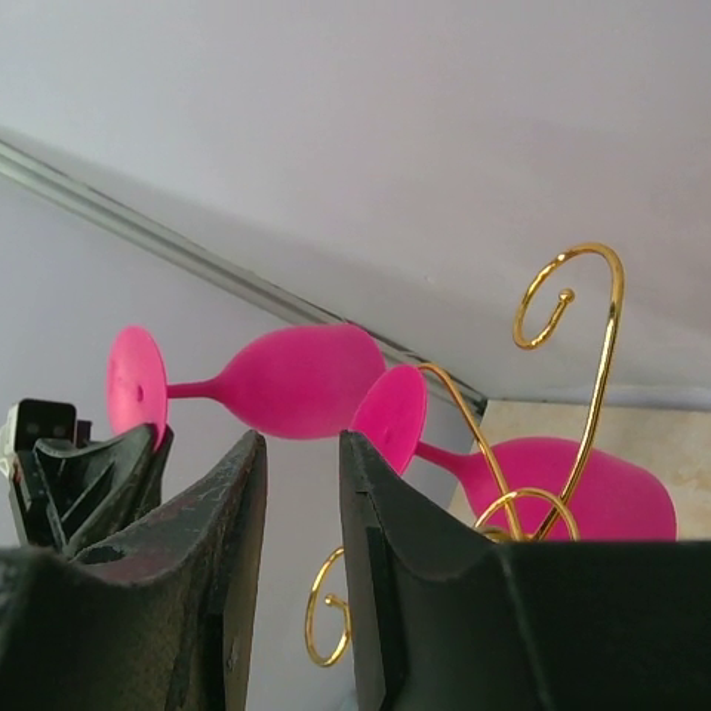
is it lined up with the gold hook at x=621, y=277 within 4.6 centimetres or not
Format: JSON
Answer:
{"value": false}
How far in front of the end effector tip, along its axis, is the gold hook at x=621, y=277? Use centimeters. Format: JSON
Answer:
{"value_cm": 7.4}
